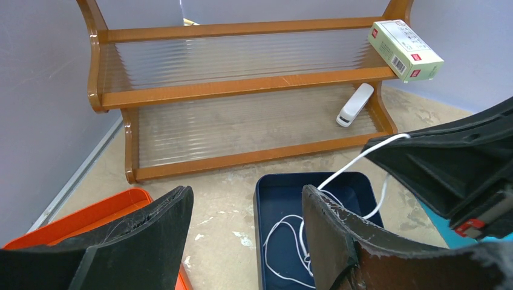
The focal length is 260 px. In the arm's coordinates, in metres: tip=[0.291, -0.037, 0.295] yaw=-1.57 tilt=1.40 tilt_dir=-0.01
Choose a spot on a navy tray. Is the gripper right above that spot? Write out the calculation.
Navy tray: at (276, 200)
Spot straight below the gripper: (234, 266)
Gap right in the picture ≈ 0.065 m
Gap up in the picture ≈ 0.102 m
Picture right, in the arm's axes = (cos(yaw), sin(yaw)) = (cos(-1.57), sin(-1.57)) = (0.001, -1.000)
Picture up, in the arm's axes = (-sin(yaw), cos(yaw)) = (1.000, 0.001)
Move = gap right × picture right + gap up × picture up = 0.065 × (0.001, -1.000) + 0.102 × (1.000, 0.001) = (0.102, -0.065) m
Target = tip + move = (0.291, -0.037) + (0.102, -0.065) = (0.393, -0.102) m
Distance to move = √(0.102² + (-0.065)²) = 0.121 m
Lined up (within 0.02 m)? 0.121 ≥ 0.02, so no
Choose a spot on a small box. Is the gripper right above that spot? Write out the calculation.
Small box: at (414, 61)
Spot straight below the gripper: (234, 266)
Gap right in the picture ≈ 0.231 m
Gap up in the picture ≈ 0.237 m
Picture right, in the arm's axes = (cos(yaw), sin(yaw)) = (cos(-1.57), sin(-1.57)) = (0.001, -1.000)
Picture up, in the arm's axes = (-sin(yaw), cos(yaw)) = (1.000, 0.001)
Move = gap right × picture right + gap up × picture up = 0.231 × (0.001, -1.000) + 0.237 × (1.000, 0.001) = (0.237, -0.231) m
Target = tip + move = (0.291, -0.037) + (0.237, -0.231) = (0.528, -0.268) m
Distance to move = √(0.237² + (-0.231)²) = 0.331 m
Lined up (within 0.02 m)? 0.331 ≥ 0.02, so no
